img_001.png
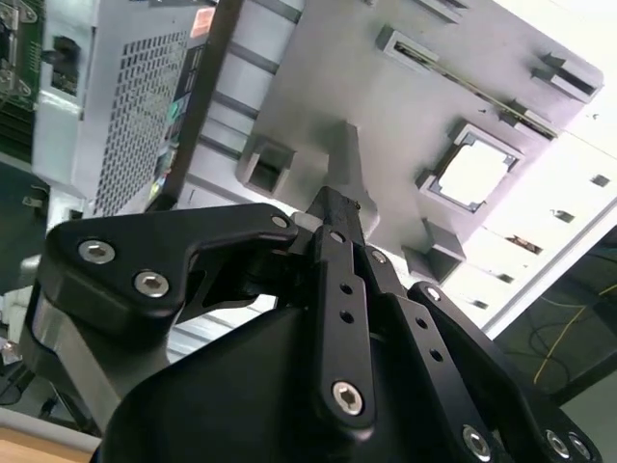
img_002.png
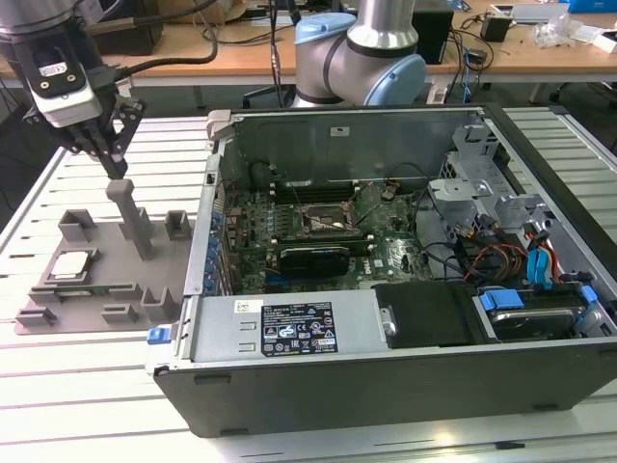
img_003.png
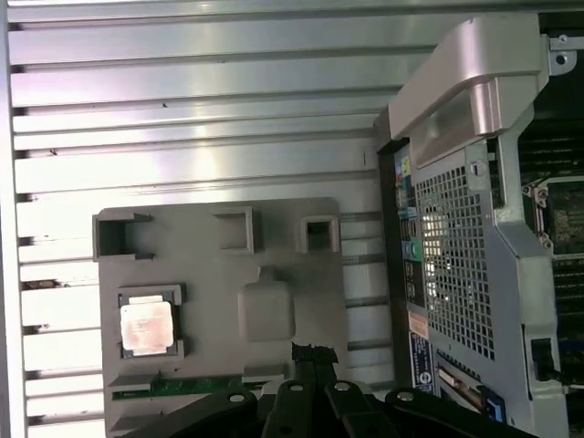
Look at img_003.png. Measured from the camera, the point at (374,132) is 34.1 cm away.
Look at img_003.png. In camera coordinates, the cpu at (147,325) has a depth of 30.4 cm.
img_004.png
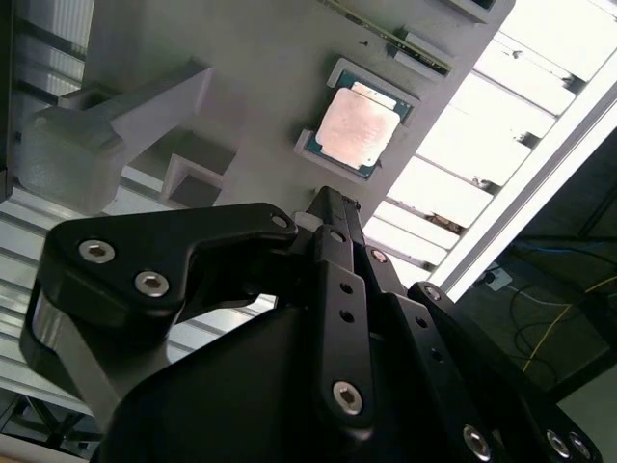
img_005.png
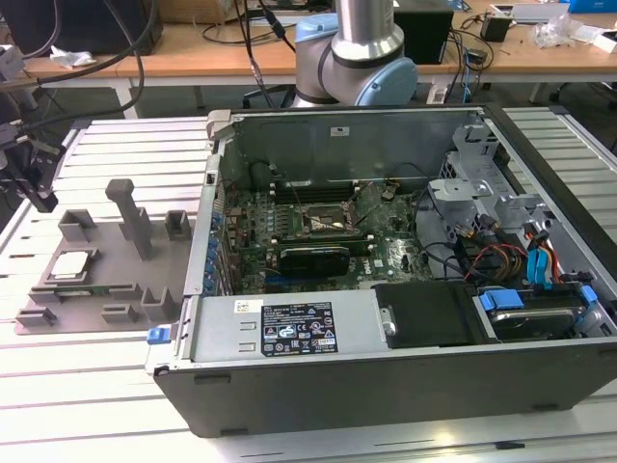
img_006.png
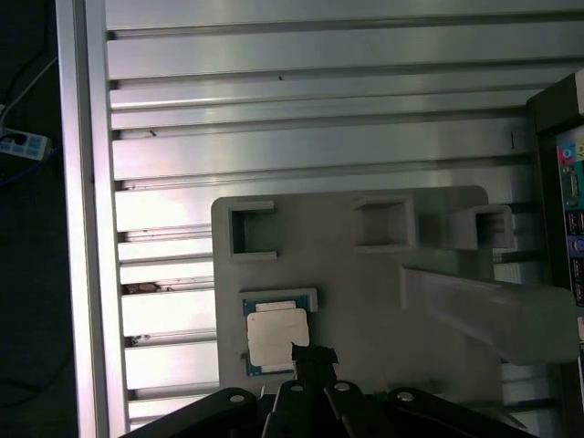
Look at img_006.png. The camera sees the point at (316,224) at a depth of 27.6 cm.
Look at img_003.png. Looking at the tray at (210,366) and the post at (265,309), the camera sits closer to the post.
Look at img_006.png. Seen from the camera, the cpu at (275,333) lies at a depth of 25.6 cm.
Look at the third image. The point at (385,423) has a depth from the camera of 9.1 cm.
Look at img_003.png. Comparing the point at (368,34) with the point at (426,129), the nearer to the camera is the point at (426,129).
